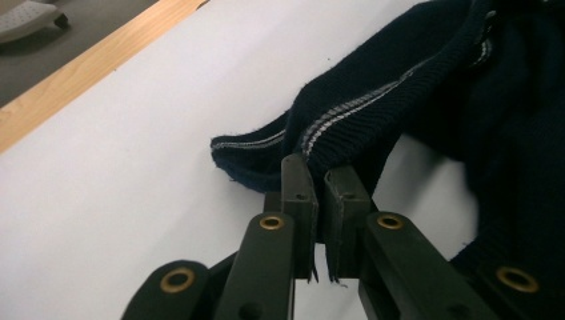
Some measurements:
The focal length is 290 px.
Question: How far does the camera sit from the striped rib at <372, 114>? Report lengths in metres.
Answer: approx. 0.109 m

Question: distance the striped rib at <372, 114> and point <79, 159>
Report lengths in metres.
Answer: approx. 0.250 m

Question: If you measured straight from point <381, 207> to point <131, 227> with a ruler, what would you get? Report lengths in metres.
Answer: approx. 0.178 m

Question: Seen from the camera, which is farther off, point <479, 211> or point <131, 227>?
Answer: point <131, 227>

